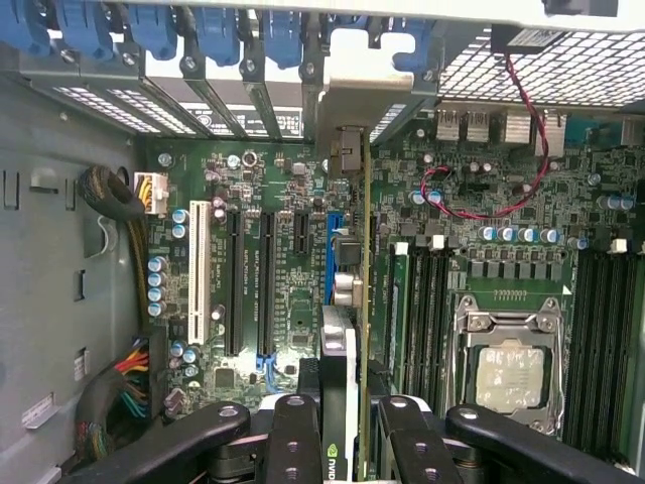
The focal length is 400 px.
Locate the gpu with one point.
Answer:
[345,364]

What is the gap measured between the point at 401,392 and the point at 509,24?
0.704ft

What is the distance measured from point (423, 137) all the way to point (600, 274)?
145 mm

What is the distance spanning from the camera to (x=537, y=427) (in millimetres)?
259

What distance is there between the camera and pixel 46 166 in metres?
0.16

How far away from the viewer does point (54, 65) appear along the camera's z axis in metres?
0.13

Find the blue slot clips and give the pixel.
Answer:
(217, 34)

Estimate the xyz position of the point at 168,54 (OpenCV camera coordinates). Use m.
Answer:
(-0.050, -0.063, 0.129)

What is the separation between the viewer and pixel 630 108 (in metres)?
0.21

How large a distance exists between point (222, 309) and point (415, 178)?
5.73 inches

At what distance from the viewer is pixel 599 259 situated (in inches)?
9.59

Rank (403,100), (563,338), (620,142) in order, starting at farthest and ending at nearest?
(563,338)
(620,142)
(403,100)

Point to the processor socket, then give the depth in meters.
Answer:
[509, 374], 0.253 meters

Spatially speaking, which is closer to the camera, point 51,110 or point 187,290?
point 51,110

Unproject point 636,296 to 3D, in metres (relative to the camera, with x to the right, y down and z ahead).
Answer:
(0.208, 0.033, 0.259)

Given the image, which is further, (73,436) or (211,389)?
(211,389)

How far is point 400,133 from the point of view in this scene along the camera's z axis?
0.24 m

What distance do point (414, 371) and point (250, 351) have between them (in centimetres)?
10.6

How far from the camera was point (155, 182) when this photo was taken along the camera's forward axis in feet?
0.73

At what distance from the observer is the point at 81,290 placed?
0.624 feet
